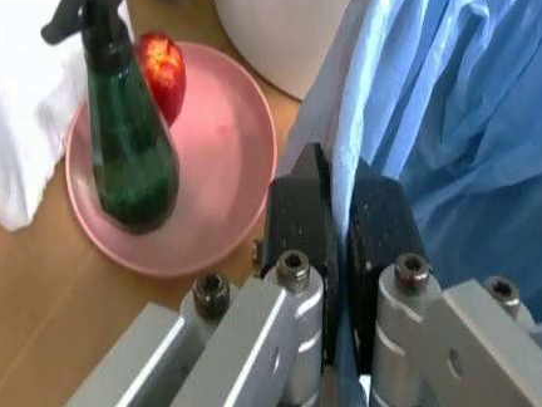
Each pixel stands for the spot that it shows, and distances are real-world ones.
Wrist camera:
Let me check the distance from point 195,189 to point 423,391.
It comes to 369 mm.
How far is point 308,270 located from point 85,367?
Close to 350 mm.
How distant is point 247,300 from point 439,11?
Close to 121 mm.
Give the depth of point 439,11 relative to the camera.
151 mm.
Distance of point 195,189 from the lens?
I'd say 440 mm.
